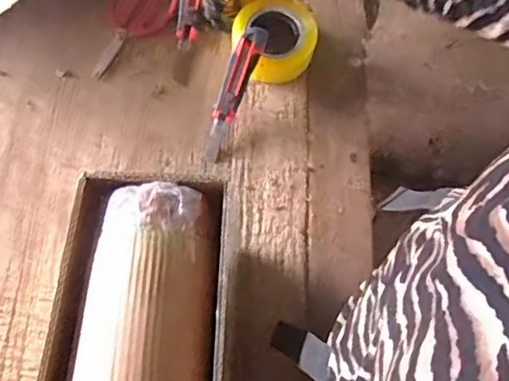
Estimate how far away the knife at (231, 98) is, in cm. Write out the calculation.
Edges: (262, 27), (204, 168)
True size across the view ~ 22.0 cm
Size in pixels = sqrt((262 - 204)**2 + (168 - 27)**2) = 152 px
Focal length ~ 580 px
Depth = focal length * true size / size in pixels = 580 * 22.0 / 152 = 83.9 cm
